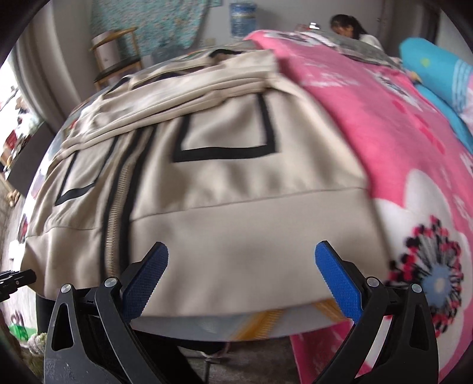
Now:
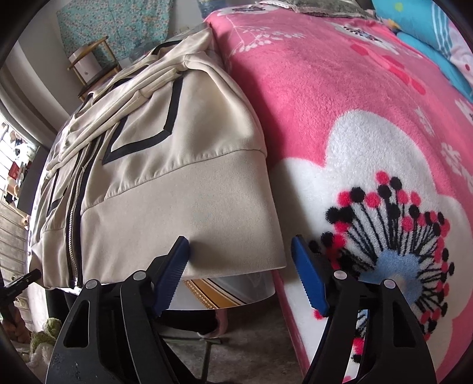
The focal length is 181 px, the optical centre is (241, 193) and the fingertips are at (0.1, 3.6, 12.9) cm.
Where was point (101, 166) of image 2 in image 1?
[171, 163]
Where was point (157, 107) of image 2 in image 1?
[244, 117]
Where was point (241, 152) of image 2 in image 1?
[358, 189]
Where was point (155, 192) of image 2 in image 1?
[279, 213]
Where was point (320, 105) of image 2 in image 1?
[398, 161]
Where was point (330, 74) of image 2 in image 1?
[397, 135]
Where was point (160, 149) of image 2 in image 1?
[269, 165]
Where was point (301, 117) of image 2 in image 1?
[386, 168]
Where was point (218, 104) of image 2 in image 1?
[317, 135]
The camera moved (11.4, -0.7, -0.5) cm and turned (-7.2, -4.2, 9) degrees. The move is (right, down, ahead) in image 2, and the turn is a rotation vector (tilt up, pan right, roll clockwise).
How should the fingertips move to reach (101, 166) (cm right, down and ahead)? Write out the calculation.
Same point in image 1: (171, 163)
Lens distortion: too large to triangulate
Depth: about 18.1 cm
Right of the camera: about -18.2 cm
Down from the camera: about -3.5 cm
From the fingertips = (right, down, depth) - fingertips = (-18.2, -3.5, 18.1) - (0.1, 3.6, 12.9) = (-18.3, -7.1, 5.2) cm
Would closing now pinch that exact spot? no
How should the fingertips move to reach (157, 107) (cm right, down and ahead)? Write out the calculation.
Same point in image 1: (244, 117)
Lens distortion: too large to triangulate
Depth: about 20.2 cm
Right of the camera: about -11.2 cm
Down from the camera: about -11.3 cm
From the fingertips = (right, down, depth) - fingertips = (-11.2, -11.3, 20.2) - (0.1, 3.6, 12.9) = (-11.3, -14.9, 7.3) cm
Would closing now pinch that exact spot? no
